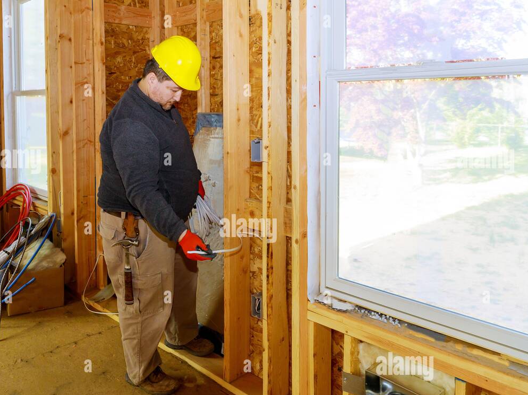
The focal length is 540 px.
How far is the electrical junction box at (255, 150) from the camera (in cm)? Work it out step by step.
Opposite edges: (256, 138), (256, 162)
Actual span ≈ 11.1 cm
Span in the image = 162 − 138 = 24 px
Depth = focal length × actual span / span in the image = 540 × 11.1 / 24 = 249.8 cm
